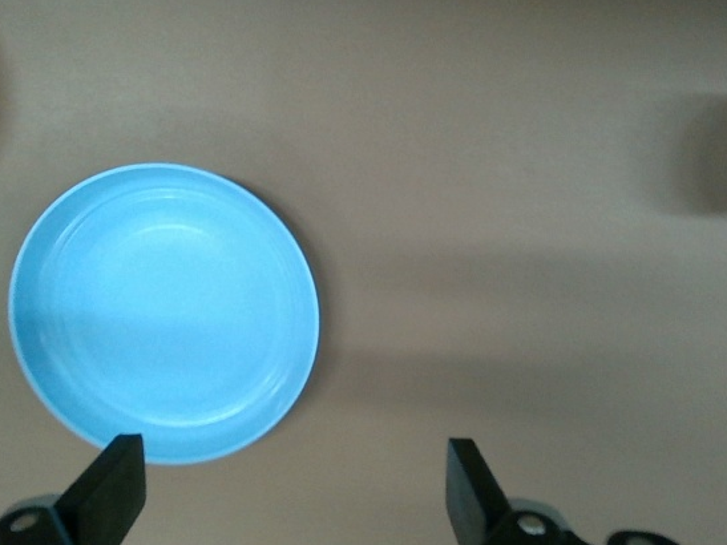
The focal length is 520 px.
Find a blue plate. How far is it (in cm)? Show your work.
Position in the image: (164, 307)
Endpoints: (15, 266), (314, 358)
Size in the image = √((314 − 15)² + (358 − 266)²) = 313 px
Actual size ≈ 20.0 cm
Distance from the camera = focal length × actual size / size in the image = 520 × 20.0 / 313 = 33.2 cm
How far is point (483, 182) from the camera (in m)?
0.342
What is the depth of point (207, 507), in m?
0.378
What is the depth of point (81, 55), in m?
0.328
